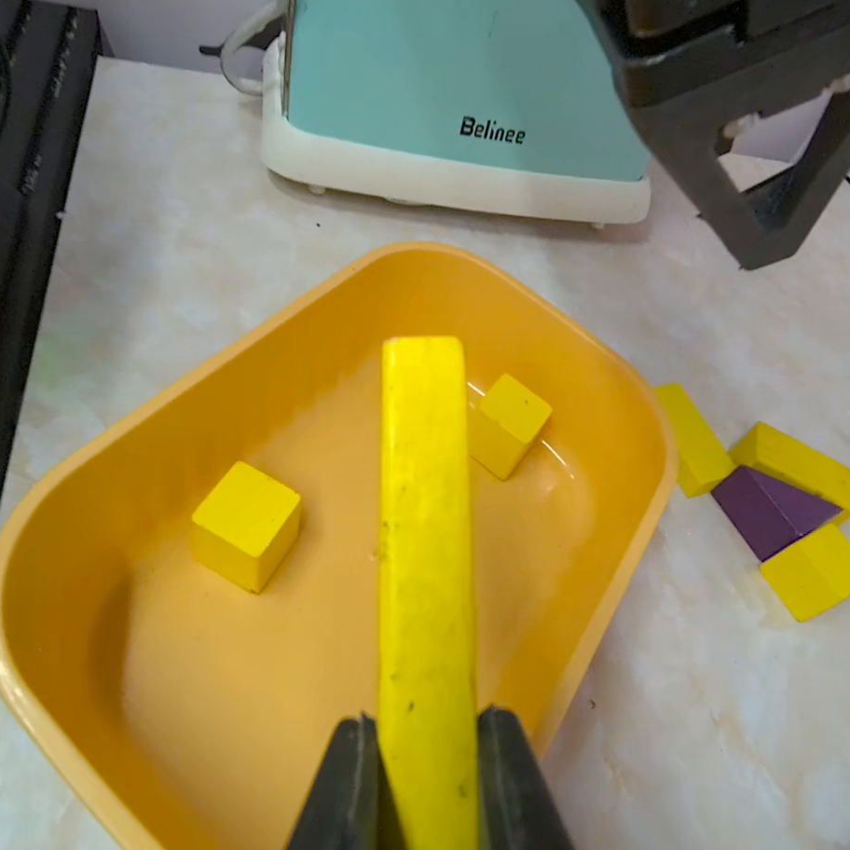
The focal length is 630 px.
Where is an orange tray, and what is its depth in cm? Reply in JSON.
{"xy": [183, 688], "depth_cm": 22.2}
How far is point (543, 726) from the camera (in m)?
0.183
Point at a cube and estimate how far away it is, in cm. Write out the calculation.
Location: (251, 514)
Endpoints: (215, 571), (274, 480)
Apparent size = √((274 − 215)² + (571 − 480)²) = 108 px
Real size ≈ 3.9 cm
Distance from the camera = focal length × real size / apparent size = 630 × 3.9 / 108 = 22.8 cm
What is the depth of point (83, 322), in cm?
30.4
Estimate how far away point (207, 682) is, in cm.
22.5
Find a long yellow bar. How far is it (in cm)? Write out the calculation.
Location: (425, 486)
Endpoints: (379, 658), (474, 657)
Apparent size = √((474 − 379)² + (658 − 657)²) = 95 px
Real size ≈ 1.4 cm
Distance from the camera = focal length × real size / apparent size = 630 × 1.4 / 95 = 9.3 cm
